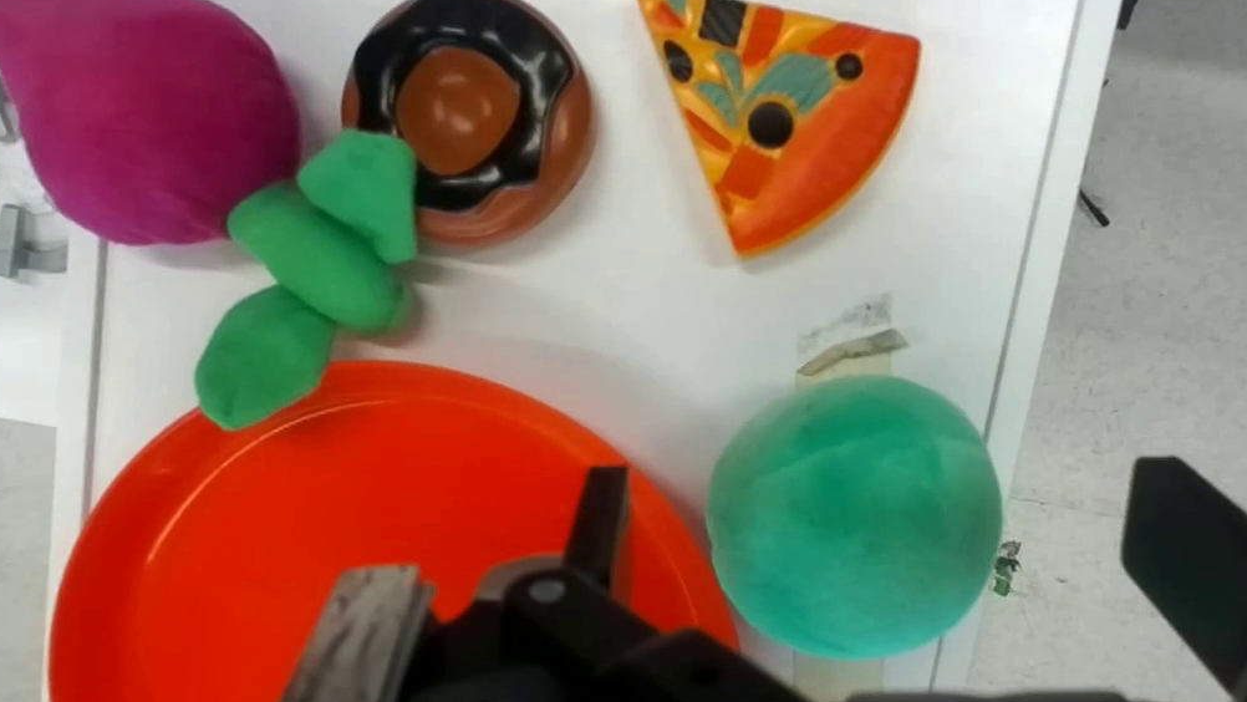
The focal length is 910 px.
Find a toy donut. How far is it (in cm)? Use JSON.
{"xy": [559, 148], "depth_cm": 21.5}
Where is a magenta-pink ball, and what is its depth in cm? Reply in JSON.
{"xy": [147, 112], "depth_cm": 19.8}
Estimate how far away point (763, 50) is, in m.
0.216
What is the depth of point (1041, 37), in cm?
22.4
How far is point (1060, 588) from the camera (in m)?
1.112
